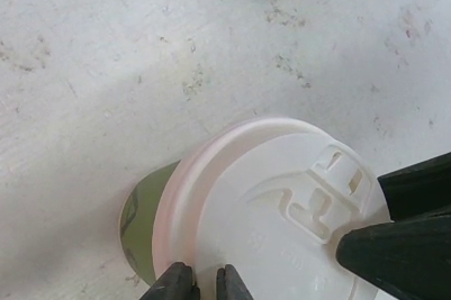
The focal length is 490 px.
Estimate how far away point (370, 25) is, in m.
0.327
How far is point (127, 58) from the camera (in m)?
0.253
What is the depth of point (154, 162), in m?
0.263
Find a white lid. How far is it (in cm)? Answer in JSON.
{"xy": [274, 189], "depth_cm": 15.8}
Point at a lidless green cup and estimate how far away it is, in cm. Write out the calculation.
Pixel: (133, 237)
Opposite edges: (133, 271), (152, 172)
Apparent size = √((152 − 133)² + (271 − 172)²) = 101 px
Real size ≈ 5.2 cm
Distance from the camera = focal length × real size / apparent size = 490 × 5.2 / 101 = 25.2 cm
